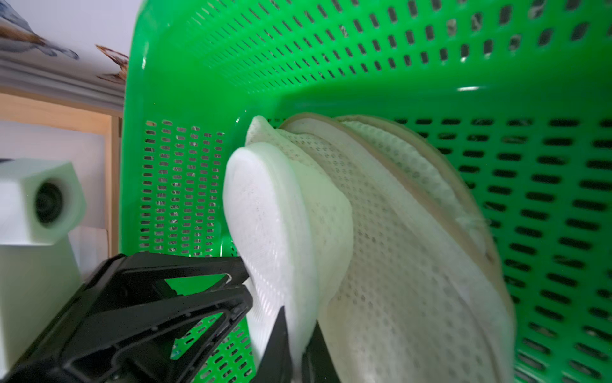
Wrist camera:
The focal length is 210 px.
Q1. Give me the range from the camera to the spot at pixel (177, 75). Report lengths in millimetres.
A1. approximately 192 millimetres

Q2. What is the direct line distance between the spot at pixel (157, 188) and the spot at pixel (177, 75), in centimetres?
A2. approximately 10.4 centimetres

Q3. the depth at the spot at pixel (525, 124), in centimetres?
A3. approximately 8.9 centimetres

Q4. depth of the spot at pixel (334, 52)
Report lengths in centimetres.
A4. approximately 11.7 centimetres

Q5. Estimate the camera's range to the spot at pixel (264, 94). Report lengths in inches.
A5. approximately 7.5 inches

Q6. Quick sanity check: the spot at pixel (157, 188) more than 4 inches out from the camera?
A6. yes

